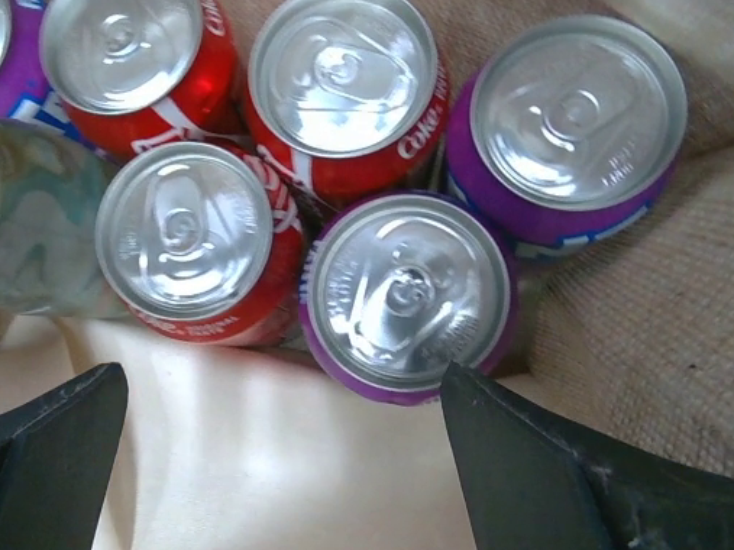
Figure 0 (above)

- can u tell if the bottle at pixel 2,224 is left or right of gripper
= left
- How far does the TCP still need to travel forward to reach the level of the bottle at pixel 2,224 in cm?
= 4.7
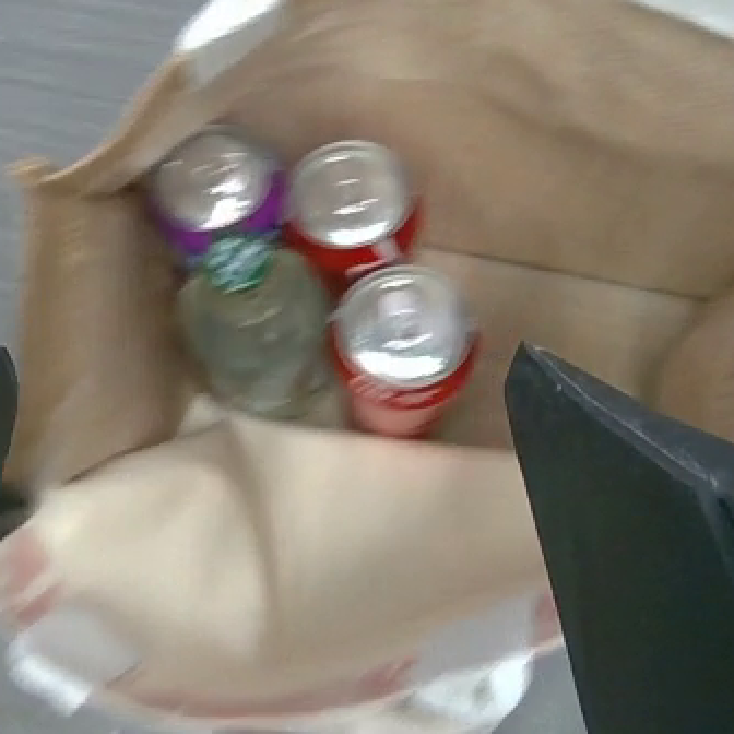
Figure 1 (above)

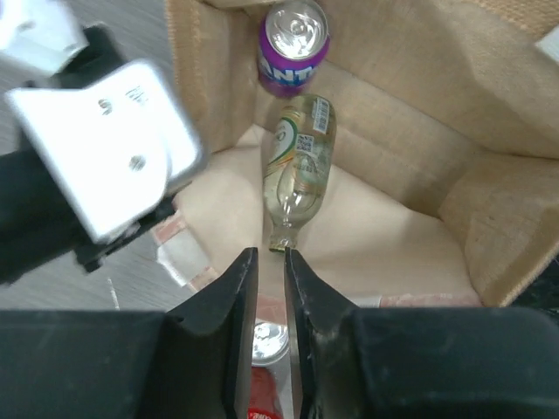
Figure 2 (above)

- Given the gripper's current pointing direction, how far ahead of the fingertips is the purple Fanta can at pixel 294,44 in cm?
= 21.8
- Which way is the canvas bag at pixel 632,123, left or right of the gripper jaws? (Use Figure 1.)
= right
